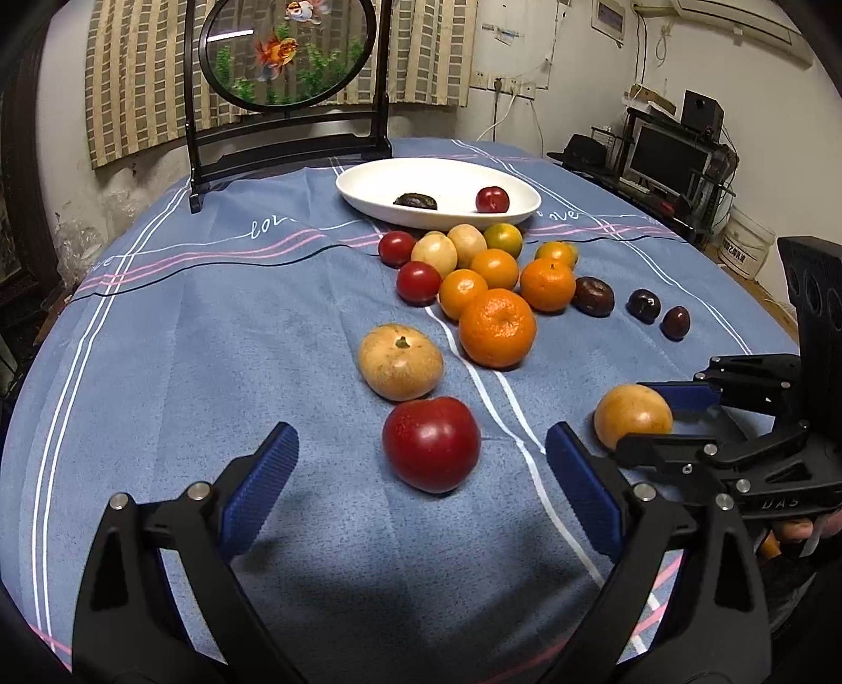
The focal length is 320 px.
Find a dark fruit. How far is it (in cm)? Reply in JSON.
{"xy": [416, 201], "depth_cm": 31.5}
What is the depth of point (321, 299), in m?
0.232
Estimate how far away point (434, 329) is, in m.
0.214
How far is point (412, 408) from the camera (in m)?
0.131
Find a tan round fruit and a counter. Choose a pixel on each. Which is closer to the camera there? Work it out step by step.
Tan round fruit: at (401, 361), depth ≈ 15.9 cm
Counter: at (211, 337), depth ≈ 19.1 cm
Depths: 15.9 < 19.1
Closer: tan round fruit
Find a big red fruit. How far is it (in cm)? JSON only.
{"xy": [432, 443], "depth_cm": 12.0}
